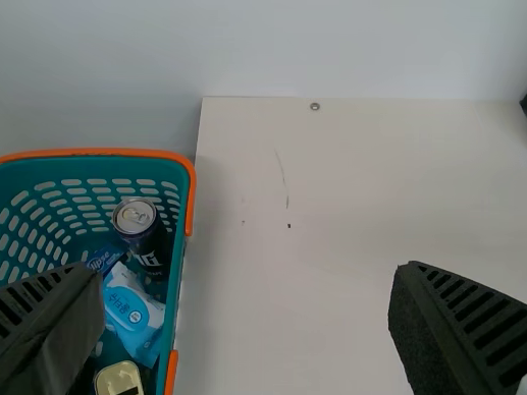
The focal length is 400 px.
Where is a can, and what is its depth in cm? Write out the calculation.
Pixel: (139, 226)
Edge pixels: (130, 249), (165, 226)
Apparent size = √((165 - 130)² + (249 - 226)²) = 42 px
Actual size ≈ 5.4 cm
Distance = focal length · actual size / apparent size = 400 · 5.4 / 42 = 51.4 cm
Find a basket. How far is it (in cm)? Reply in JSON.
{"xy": [31, 214], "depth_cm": 53.9}
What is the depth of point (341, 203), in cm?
51.8
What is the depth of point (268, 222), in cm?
50.4
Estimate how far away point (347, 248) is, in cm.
48.8
